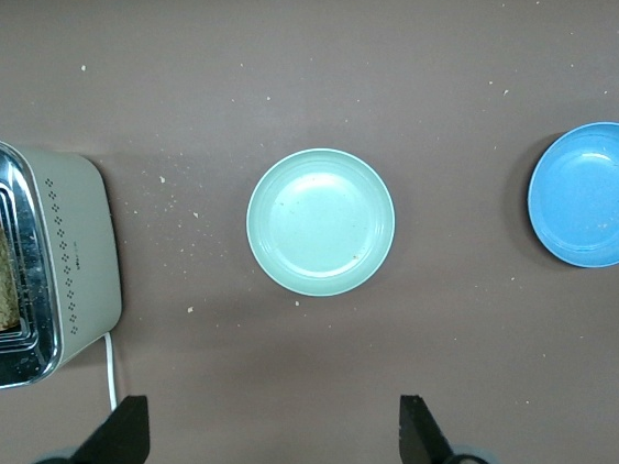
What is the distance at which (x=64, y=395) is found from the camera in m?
0.60

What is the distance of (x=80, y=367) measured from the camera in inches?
23.55

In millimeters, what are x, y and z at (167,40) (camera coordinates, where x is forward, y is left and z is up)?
(564, 188, 254)

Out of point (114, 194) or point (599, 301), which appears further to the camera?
point (599, 301)

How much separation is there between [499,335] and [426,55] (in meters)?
0.41

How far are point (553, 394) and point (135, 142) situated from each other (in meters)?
0.71

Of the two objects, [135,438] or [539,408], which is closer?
[135,438]

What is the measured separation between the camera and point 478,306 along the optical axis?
0.62 meters

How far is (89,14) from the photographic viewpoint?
55.7cm

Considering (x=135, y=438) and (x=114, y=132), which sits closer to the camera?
(x=135, y=438)

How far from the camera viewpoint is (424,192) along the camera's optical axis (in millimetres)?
597

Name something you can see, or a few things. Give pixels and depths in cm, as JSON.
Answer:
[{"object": "pale green plate", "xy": [321, 222], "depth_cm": 59.0}, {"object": "blue plate", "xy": [592, 195], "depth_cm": 59.7}]

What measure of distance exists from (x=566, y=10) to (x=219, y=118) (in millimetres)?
490

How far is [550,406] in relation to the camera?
0.64m

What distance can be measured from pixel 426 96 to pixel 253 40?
9.60 inches

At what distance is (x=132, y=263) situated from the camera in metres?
0.59

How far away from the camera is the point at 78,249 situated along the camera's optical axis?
1.536ft

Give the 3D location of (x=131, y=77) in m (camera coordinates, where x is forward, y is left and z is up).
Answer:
(0.566, 0.238, 0.206)
